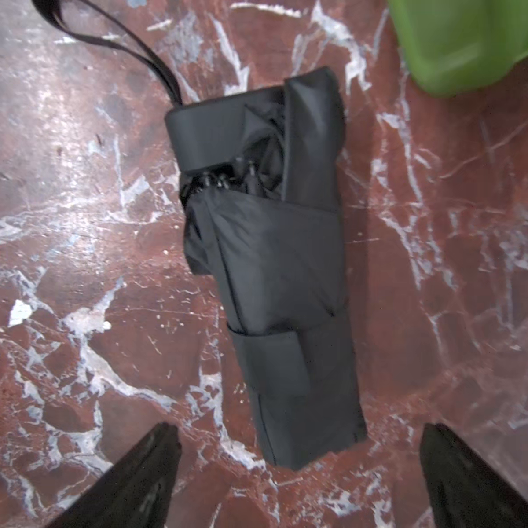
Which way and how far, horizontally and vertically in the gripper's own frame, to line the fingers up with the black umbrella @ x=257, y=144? It's 1.7 centimeters left and 7.6 centimeters up in the gripper's frame.
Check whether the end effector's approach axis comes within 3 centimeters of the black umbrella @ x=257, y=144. no
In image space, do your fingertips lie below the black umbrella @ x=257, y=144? Yes.
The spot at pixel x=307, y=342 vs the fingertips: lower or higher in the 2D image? In the 2D image, the spot at pixel x=307, y=342 appears higher than the fingertips.
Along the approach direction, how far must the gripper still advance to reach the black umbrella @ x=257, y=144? Around 5.8 centimeters forward.
